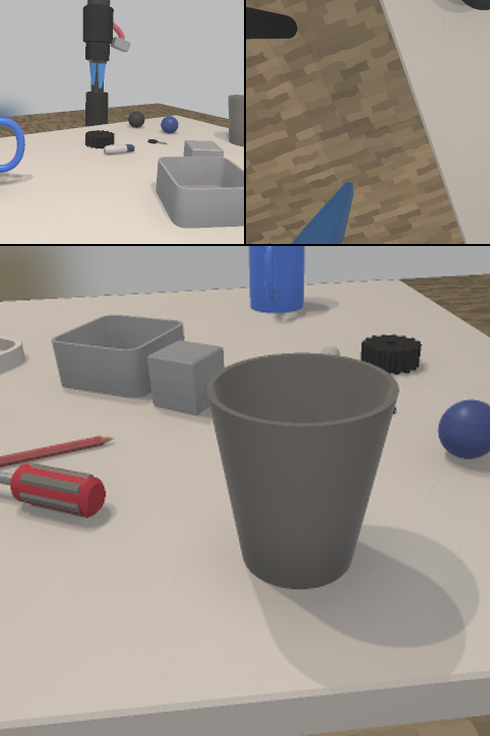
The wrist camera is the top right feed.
> Along the camera's optical axis, how much farther is the spot at (379, 214) than the spot at (298, 40)? [centimeters] Use a full sentence.
Relative to the camera, the spot at (379, 214) is deeper than the spot at (298, 40) by 25.6cm.
> Check: the spot at (285, 81) nearer than 50cm to camera?
no
> For this photo, is the spot at (287, 197) or the spot at (295, 100) closer to the camera? Use a full sentence.
Looking at the spot at (287, 197) and the spot at (295, 100), the camera sits closer to the spot at (295, 100).
> Report the depth value at the spot at (384, 66). [centimeters] Use a full sentence.
The spot at (384, 66) sits 106.8cm from the camera.
> what depth is the spot at (293, 138) at
[centimeters] Use a full sentence.
The spot at (293, 138) is at a depth of 121.6cm.
> What is the distance between the spot at (298, 40) and the spot at (379, 214), measured point to point? [centimeters] Use a full sentence.
The estimated distance from the spot at (379, 214) to the spot at (298, 40) is 94.5cm.
